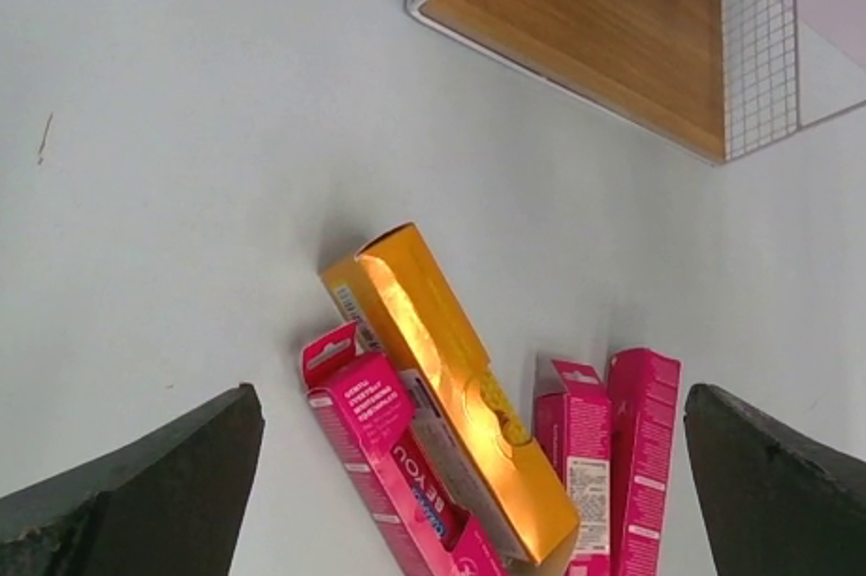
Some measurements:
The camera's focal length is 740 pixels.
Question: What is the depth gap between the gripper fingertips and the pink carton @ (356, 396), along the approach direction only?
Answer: 0.114 metres.

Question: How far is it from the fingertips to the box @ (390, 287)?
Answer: 0.213 metres.

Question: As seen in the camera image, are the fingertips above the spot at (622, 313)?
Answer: No.

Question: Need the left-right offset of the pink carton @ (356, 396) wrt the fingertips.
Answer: 0.056 metres to the left.

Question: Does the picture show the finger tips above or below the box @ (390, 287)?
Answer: Below.

